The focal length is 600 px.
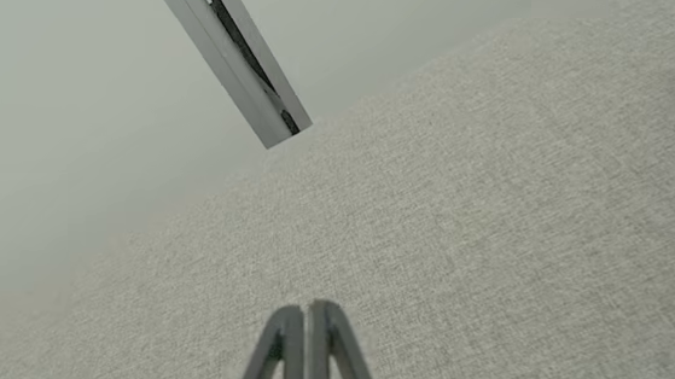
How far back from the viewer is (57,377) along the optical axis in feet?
1.017

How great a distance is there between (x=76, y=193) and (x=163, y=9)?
252 millimetres

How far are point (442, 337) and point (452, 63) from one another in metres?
0.229

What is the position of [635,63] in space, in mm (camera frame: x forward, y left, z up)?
(286, -134, 56)

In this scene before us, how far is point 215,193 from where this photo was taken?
412 mm

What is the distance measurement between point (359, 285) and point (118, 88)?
0.524 meters

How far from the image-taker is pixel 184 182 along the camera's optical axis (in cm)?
73.8

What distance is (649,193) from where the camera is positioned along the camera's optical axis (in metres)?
0.219

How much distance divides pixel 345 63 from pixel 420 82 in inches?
12.76

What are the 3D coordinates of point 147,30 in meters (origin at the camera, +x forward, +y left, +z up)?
(0.656, 0.206, 0.170)

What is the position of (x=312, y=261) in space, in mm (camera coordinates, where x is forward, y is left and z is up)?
(277, 13, -34)

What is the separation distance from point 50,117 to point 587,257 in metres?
0.638

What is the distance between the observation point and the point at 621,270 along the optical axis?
0.651 feet

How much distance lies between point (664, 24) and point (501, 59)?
3.32 inches

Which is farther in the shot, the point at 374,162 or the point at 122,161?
the point at 122,161

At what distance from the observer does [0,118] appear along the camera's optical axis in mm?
670

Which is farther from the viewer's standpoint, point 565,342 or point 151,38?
point 151,38

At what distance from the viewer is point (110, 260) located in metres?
0.401

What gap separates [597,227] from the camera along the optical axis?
0.217 meters

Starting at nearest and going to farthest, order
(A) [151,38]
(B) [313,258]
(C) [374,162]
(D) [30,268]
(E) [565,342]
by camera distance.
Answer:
(E) [565,342], (B) [313,258], (C) [374,162], (A) [151,38], (D) [30,268]

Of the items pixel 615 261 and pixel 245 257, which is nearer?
pixel 615 261

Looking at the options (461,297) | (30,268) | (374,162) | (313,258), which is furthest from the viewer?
(30,268)

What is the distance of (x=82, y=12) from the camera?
2.088 feet
